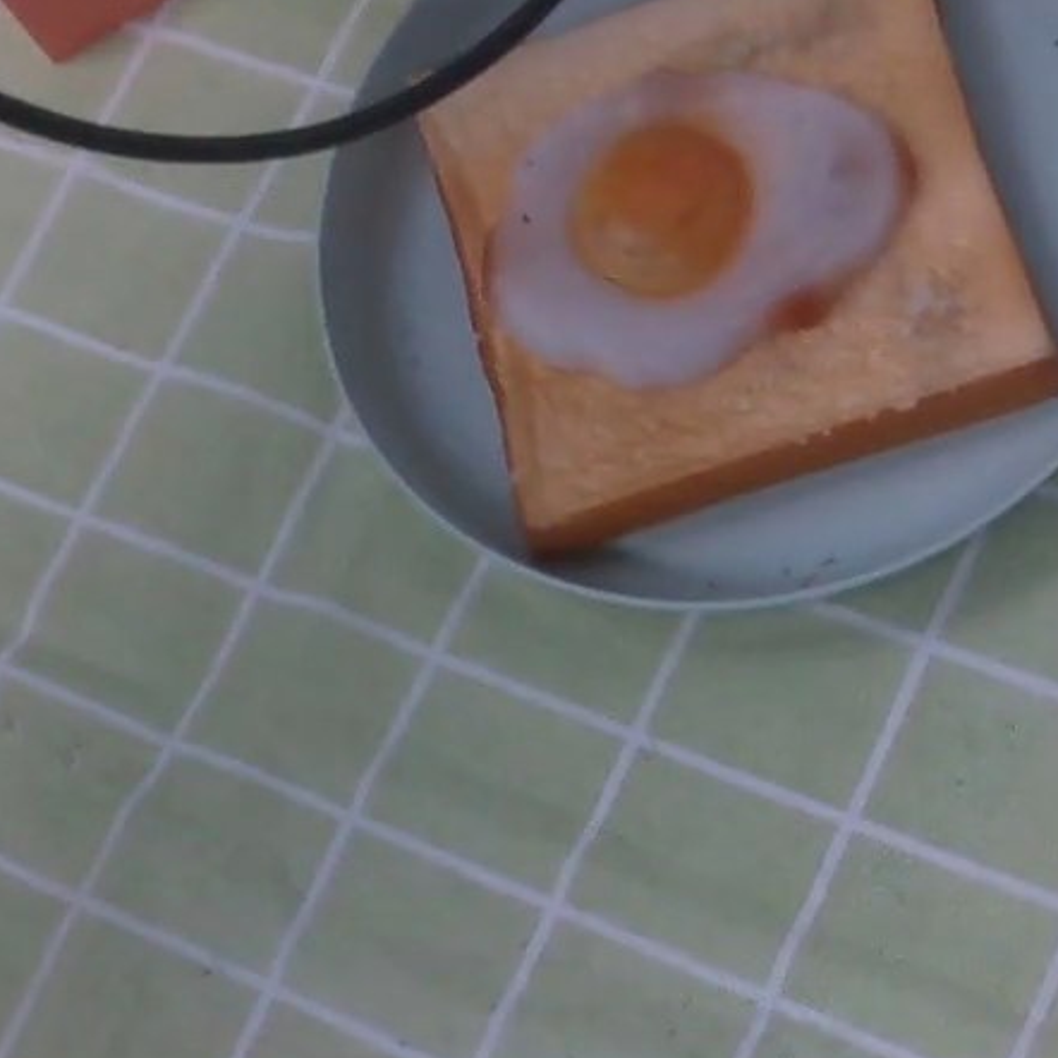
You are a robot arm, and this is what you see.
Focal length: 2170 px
- Which way would a fan aimed from the fried egg at x=712, y=185 at the toast push the air, left or right as seen by the camera?
- Right
- If you rotated this photo by 180 degrees, would the toast be the lower of the two, compared with the fried egg at x=712, y=185?
- No
- If a box is put right beside the toast on its left-hand side in the picture, is it horizontally closer to the fried egg at x=712, y=185 than the toast is?
- Yes
